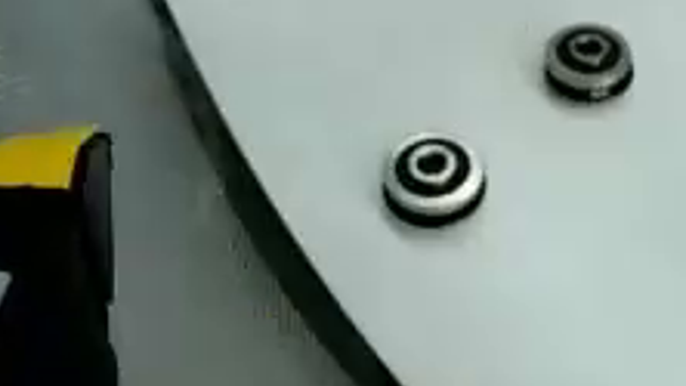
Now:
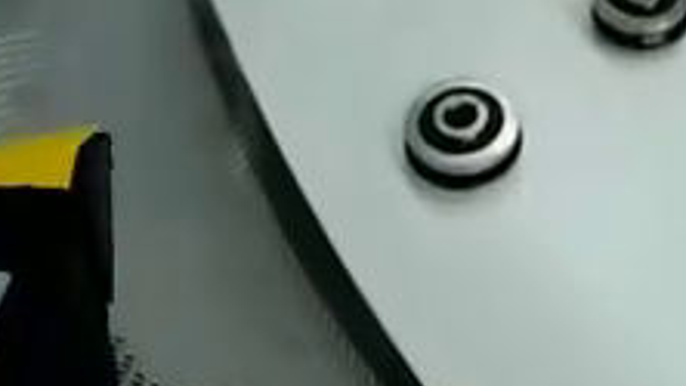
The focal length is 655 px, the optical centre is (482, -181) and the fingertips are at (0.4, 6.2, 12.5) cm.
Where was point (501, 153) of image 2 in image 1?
[469, 196]
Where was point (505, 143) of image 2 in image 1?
[471, 188]
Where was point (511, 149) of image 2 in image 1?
[477, 193]
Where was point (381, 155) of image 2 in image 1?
[361, 197]
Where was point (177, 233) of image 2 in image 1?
[168, 267]
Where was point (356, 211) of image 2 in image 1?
[342, 245]
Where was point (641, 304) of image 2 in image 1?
[600, 325]
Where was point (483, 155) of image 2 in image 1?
[453, 198]
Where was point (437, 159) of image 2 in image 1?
[412, 201]
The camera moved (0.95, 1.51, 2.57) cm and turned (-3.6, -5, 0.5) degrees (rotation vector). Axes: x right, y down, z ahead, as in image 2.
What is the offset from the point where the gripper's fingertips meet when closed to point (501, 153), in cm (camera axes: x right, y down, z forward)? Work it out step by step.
In image 1: (469, 196)
Lens distortion: too large to triangulate
Depth ≈ 20.4 cm
Right of the camera ≈ 0.6 cm
Down from the camera ≈ 11.4 cm
From the fingertips = (right, down, depth) − fingertips = (0.6, 11.4, 20.4) − (0.4, 6.2, 12.5) = (0.2, 5.2, 7.9) cm
Would the fingertips close on that exact spot? no
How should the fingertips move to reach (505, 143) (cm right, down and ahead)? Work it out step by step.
In image 1: (471, 188)
Lens distortion: too large to triangulate
Depth ≈ 20.6 cm
Right of the camera ≈ 0.8 cm
Down from the camera ≈ 11.2 cm
From the fingertips = (right, down, depth) − fingertips = (0.8, 11.2, 20.6) − (0.4, 6.2, 12.5) = (0.4, 5.0, 8.1) cm
Would the fingertips close on that exact spot? no
